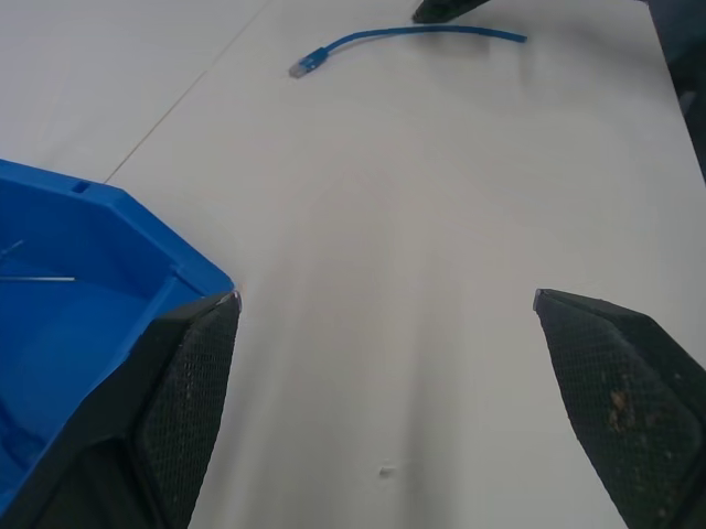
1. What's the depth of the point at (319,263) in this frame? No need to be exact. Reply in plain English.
Looking through the camera, the point at (319,263) is about 25 cm away.
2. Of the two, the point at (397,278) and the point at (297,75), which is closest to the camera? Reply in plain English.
Of the point at (297,75) and the point at (397,278), the one nearer the lens is the point at (397,278).
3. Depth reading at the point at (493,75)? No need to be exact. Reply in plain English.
Looking through the camera, the point at (493,75) is about 36 cm away.
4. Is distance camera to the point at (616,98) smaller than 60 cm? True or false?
true
